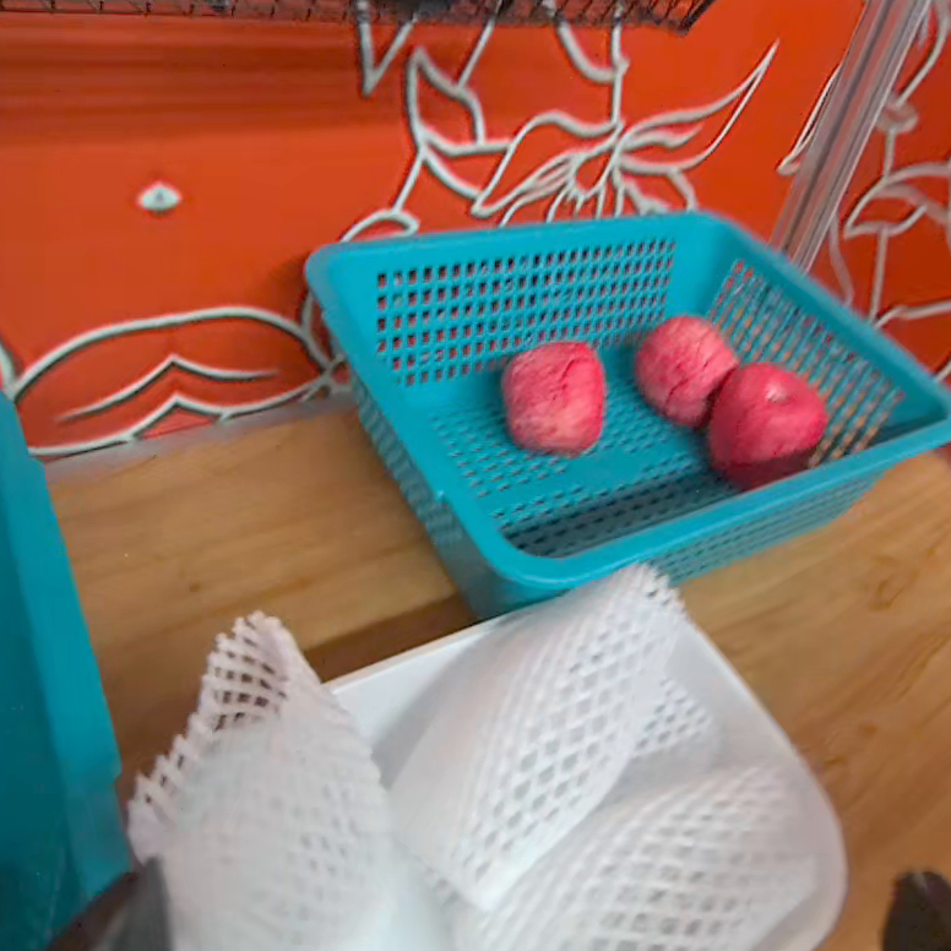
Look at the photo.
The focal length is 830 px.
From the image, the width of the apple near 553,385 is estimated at 6.5 centimetres.
